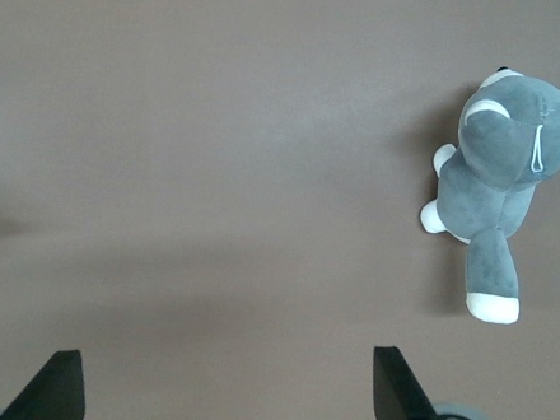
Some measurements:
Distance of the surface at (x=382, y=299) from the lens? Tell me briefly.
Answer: The surface at (x=382, y=299) sits about 25.4 inches away.
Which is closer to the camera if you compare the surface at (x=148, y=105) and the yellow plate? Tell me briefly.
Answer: I don't see the yellow plate anywhere in the frame.
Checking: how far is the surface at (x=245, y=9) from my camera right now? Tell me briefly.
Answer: The depth is 23.8 inches.
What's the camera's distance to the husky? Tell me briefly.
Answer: It's roughly 20.3 inches from the lens.
